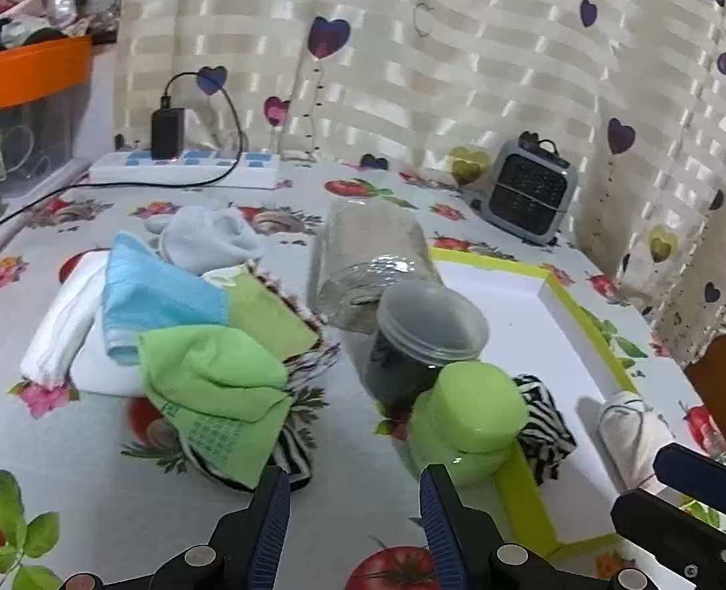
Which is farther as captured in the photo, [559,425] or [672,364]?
[672,364]

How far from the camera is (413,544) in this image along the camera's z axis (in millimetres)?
181

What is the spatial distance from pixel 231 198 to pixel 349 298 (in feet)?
0.848

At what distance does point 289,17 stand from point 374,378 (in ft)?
1.679

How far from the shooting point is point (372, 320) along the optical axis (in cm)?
30.0

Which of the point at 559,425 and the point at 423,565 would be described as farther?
the point at 559,425

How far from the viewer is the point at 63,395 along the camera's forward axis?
202mm

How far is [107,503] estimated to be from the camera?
158 millimetres

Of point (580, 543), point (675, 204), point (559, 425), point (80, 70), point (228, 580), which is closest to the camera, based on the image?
point (228, 580)

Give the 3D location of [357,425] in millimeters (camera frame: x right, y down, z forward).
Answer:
(-3, 77, 238)

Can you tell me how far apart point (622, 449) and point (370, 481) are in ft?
0.596

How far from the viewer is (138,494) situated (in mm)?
168

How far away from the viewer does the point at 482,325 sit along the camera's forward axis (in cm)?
24.7

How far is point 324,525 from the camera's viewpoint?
18.1 centimetres

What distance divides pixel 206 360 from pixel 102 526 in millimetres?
104

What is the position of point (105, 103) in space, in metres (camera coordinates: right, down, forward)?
(-0.400, -0.330, 0.518)

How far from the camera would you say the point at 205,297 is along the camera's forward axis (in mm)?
230

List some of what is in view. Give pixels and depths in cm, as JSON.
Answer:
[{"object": "striped black-and-white sock ball", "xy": [542, 425], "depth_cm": 21.9}, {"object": "power strip", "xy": [186, 167], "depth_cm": 47.0}, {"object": "rolled cream sock", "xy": [629, 428], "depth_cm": 23.2}, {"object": "green cloth", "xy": [213, 378], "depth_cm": 20.6}, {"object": "blue face mask", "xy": [159, 301], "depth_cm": 19.7}, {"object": "white sock", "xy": [213, 237], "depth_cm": 30.2}]
